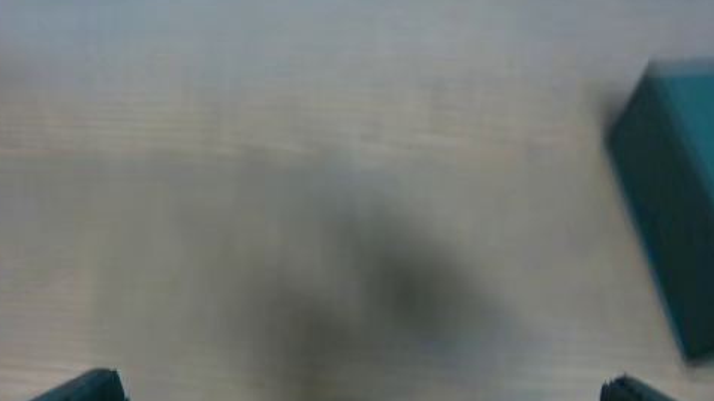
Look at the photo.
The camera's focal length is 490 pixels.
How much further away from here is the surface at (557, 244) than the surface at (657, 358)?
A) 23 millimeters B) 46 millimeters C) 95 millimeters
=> B
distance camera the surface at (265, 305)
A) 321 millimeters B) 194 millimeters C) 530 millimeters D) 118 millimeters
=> A
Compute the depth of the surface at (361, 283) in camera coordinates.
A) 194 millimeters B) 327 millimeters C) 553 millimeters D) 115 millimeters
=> B
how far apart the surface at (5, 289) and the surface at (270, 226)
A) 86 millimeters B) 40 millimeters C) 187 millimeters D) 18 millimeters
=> C
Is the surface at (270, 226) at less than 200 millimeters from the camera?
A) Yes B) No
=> B
